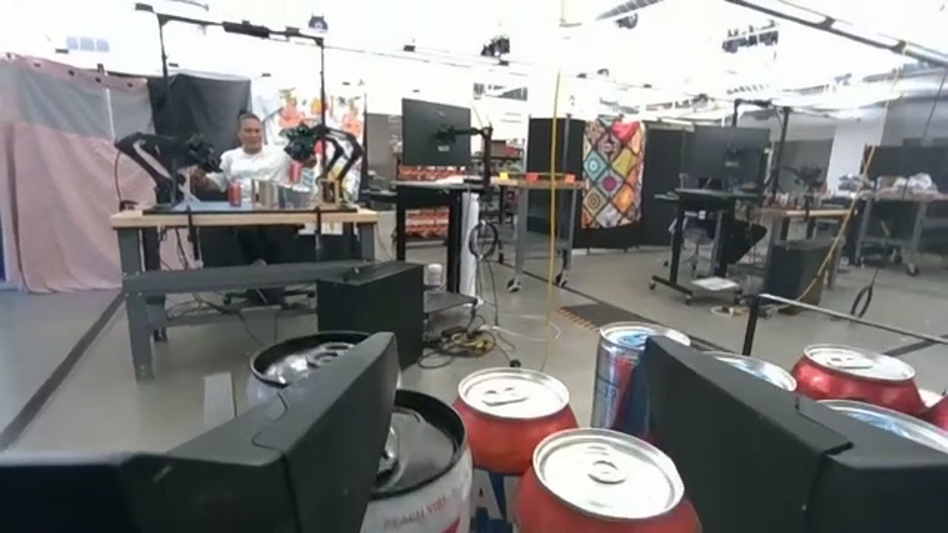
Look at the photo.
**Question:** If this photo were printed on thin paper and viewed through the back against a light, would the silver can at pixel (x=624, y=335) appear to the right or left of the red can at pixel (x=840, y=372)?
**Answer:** right

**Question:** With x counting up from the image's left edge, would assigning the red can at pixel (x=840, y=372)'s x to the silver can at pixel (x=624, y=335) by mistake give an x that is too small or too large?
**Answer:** too large

